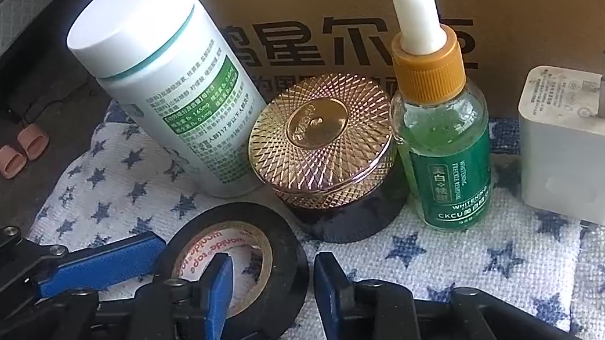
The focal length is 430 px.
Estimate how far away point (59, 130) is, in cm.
136.3
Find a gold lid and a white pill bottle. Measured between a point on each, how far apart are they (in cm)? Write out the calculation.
Gold lid: at (325, 148), depth ≈ 14.4 cm
White pill bottle: at (174, 90), depth ≈ 15.1 cm
Gap across the image ≈ 5.7 cm
Depth gap = 15.1 − 14.4 = 0.7 cm
Straight-line distance = √(gap across the image² + depth gap²) = √(5.7² + 0.7²) = 5.7 cm
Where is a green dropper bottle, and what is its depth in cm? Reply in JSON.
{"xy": [444, 136], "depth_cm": 11.7}
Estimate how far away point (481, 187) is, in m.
0.133
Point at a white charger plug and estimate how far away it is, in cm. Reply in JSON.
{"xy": [580, 148], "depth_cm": 10.5}
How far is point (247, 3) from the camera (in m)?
0.183
